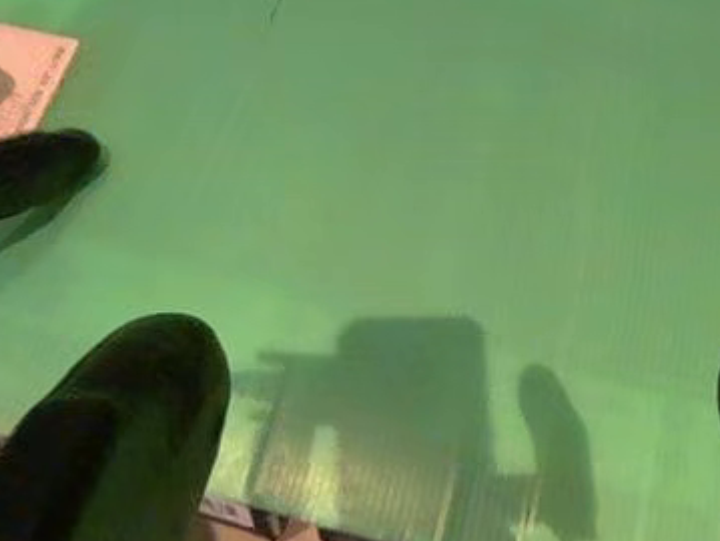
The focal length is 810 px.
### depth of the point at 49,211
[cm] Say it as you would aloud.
thirty centimetres

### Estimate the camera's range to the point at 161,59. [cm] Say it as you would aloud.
thirty-three centimetres

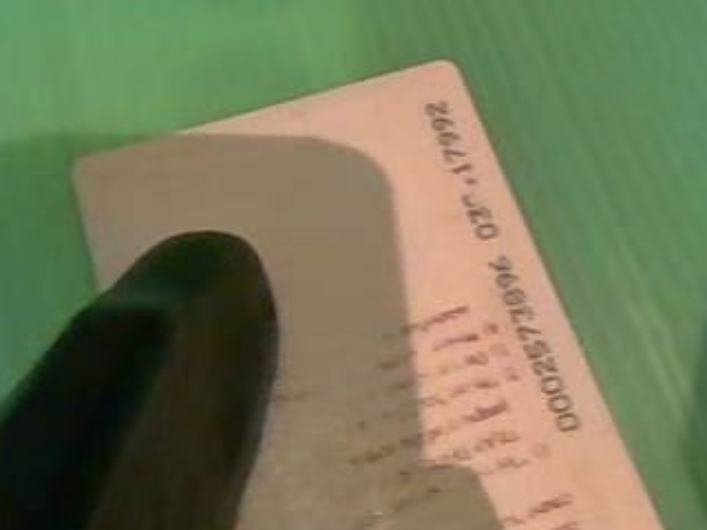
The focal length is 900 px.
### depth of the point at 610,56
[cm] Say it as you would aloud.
eleven centimetres

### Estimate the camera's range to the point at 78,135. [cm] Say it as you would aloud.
eleven centimetres

